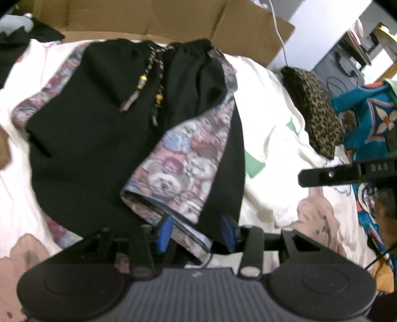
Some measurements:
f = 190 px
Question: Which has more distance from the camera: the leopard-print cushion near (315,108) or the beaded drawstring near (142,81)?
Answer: leopard-print cushion

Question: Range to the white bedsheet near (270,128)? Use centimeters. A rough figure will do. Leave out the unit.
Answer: 39

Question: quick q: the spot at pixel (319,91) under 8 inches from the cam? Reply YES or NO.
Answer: NO

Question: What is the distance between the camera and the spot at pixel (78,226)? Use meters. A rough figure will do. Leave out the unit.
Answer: 0.17

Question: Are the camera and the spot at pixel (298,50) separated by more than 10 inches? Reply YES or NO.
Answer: YES

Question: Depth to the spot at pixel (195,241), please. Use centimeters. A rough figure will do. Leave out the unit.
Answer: 19

